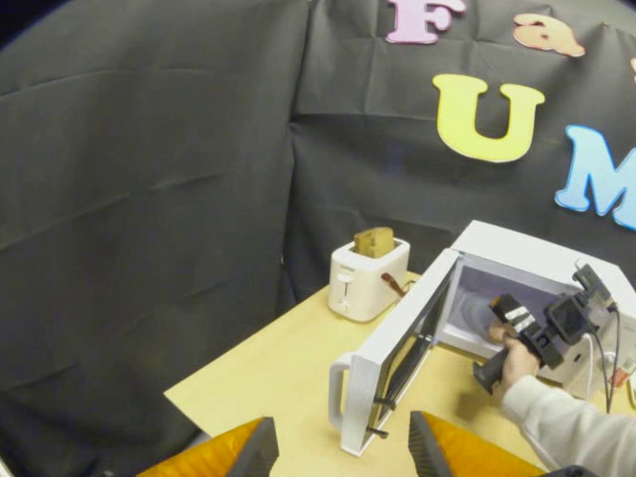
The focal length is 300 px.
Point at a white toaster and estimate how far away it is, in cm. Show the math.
Pixel: (367, 278)
Edges: (330, 275), (404, 282)
Apparent size = √((404 − 330)² + (282 − 275)²) = 74 px
Actual size ≈ 17.4 cm
Distance from the camera = focal length × actual size / apparent size = 300 × 17.4 / 74 = 70.5 cm
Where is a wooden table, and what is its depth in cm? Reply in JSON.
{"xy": [296, 396], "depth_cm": 52.1}
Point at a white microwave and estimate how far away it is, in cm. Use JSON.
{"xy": [544, 267], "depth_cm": 51.7}
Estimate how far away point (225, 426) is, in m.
0.434
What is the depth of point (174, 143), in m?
0.637
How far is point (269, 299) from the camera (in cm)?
112.9
